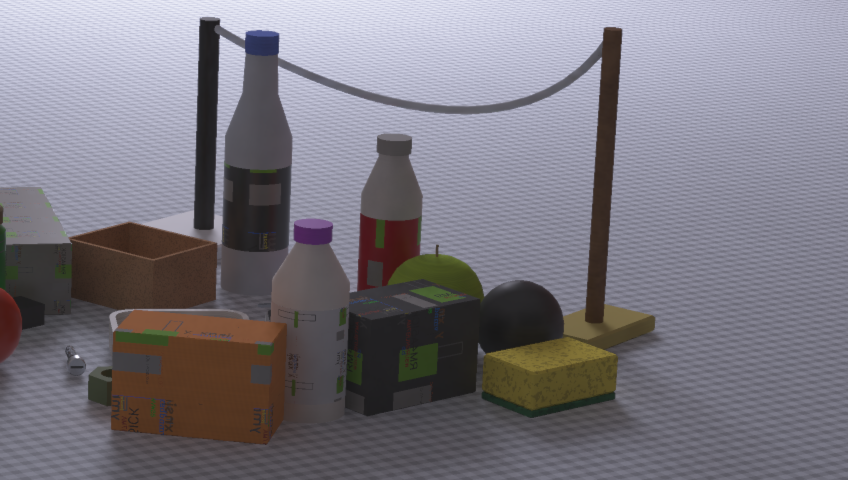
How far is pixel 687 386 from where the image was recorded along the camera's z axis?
238.5 centimetres

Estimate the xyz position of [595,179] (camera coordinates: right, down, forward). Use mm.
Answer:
(146, -51, 2469)

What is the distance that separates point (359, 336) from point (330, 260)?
0.070 m

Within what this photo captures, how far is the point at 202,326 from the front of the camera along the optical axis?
221.0 centimetres

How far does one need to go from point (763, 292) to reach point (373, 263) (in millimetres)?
405

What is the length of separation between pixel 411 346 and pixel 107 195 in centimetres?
71.2

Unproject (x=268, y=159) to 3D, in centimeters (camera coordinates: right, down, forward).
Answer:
(-13.7, -7.1, 255.6)

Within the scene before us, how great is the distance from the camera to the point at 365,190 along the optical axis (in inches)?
97.77

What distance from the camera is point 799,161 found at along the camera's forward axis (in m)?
3.211

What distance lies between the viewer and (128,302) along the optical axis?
251.2 centimetres

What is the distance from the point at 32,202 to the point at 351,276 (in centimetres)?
29.7

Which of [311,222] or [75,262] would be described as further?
[75,262]

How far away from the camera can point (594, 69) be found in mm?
3661

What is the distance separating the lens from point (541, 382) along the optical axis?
2.281 meters

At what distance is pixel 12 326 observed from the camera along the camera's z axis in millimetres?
2319

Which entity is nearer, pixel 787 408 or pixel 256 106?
pixel 787 408

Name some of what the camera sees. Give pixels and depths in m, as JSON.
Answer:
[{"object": "bin", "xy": [142, 268], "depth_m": 2.495}]
